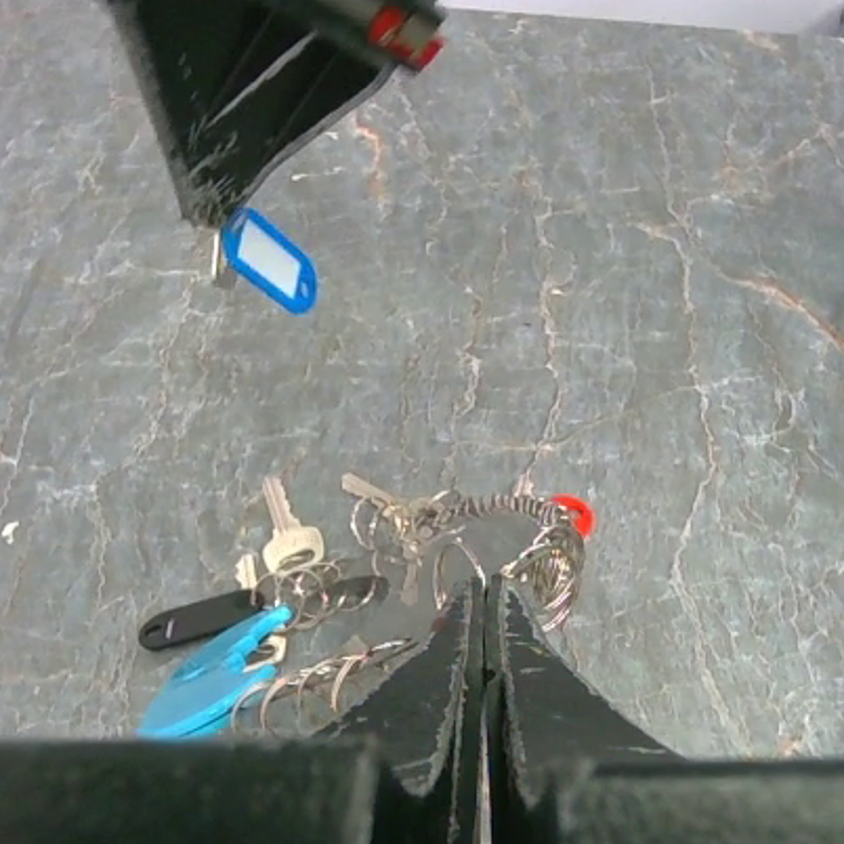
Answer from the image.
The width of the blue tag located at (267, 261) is 0.7 in.
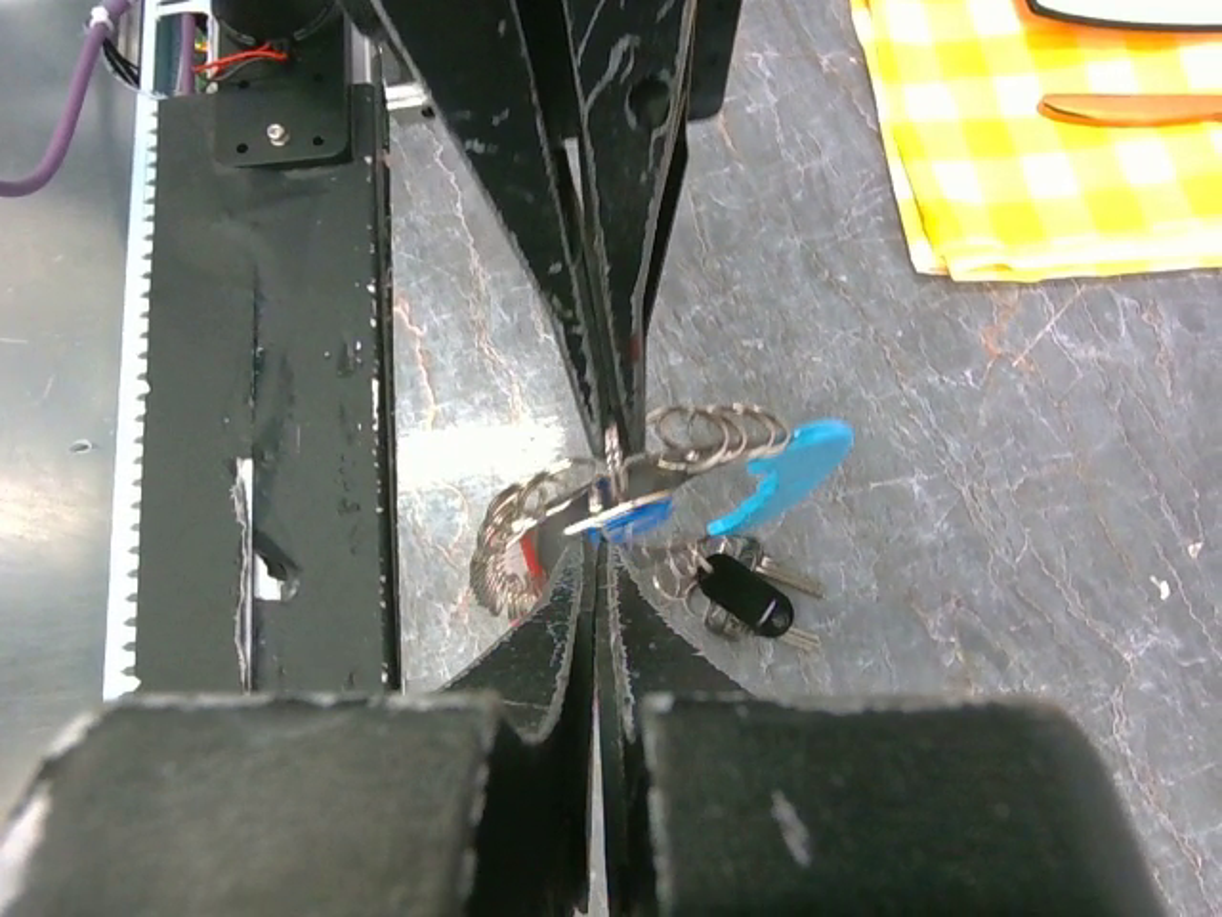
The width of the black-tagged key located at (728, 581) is 0.8 in.
